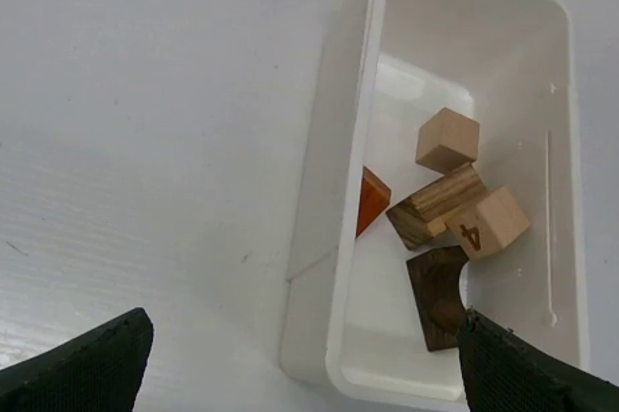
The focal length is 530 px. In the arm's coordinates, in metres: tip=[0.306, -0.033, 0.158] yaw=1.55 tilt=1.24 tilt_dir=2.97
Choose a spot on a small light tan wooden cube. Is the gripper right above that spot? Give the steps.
Small light tan wooden cube: pixel (449, 138)
Going straight down, the gripper lands at: (197, 372)
Gap right in the picture: about 0.141 m
Gap up in the picture: about 0.153 m
Picture right, in the arm's axes = (cos(yaw), sin(yaw)) = (cos(1.55), sin(1.55)) = (0.021, 1.000)
Picture up, in the arm's axes = (-sin(yaw), cos(yaw)) = (-1.000, 0.021)
Move = gap right * picture right + gap up * picture up = 0.141 * (0.021, 1.000) + 0.153 * (-1.000, 0.021) = (-0.150, 0.144) m
New position = tip + move = (0.306, -0.033) + (-0.150, 0.144) = (0.156, 0.111) m
Length of the move = sqrt((-0.150)^2 + 0.144^2) = 0.208 m
Lined up (within 0.02 m)? 0.208 >= 0.02, so no
